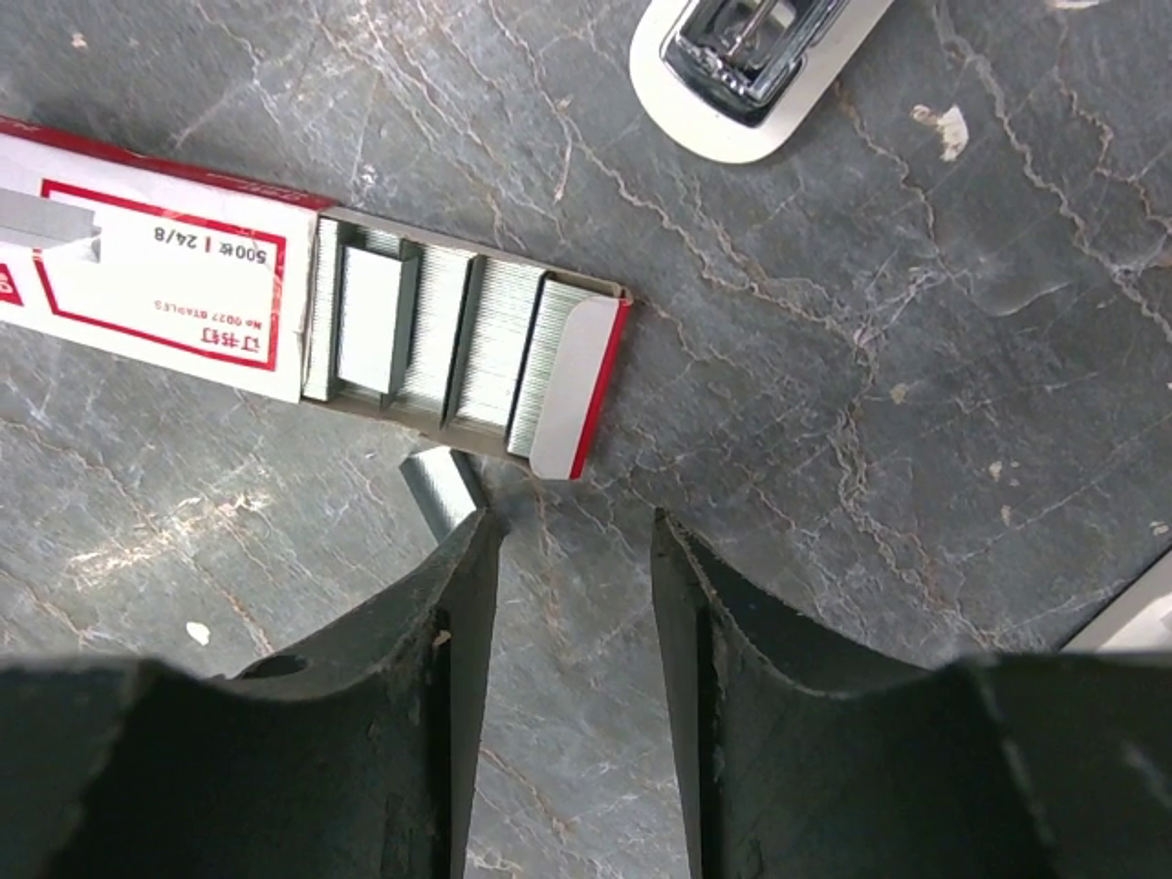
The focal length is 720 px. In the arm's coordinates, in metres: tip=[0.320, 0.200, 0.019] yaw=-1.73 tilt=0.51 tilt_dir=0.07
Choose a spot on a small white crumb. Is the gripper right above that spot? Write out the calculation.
Small white crumb: pixel (949, 123)
Going straight down, the gripper lands at: (576, 510)
Offset right in the picture ≈ 0.064 m
Offset up in the picture ≈ 0.077 m
Picture right, in the arm's axes = (cos(yaw), sin(yaw)) = (cos(-1.73), sin(-1.73)) = (-0.159, -0.987)
Picture up, in the arm's axes = (-sin(yaw), cos(yaw)) = (0.987, -0.159)
Move = offset right × picture right + offset up × picture up = 0.064 × (-0.159, -0.987) + 0.077 × (0.987, -0.159) = (0.066, -0.075) m
Target = tip + move = (0.320, 0.200) + (0.066, -0.075) = (0.386, 0.125) m
Length of the move = √(0.066² + (-0.075)²) = 0.100 m
Lined up (within 0.02 m)? 0.100 ≥ 0.02, so no
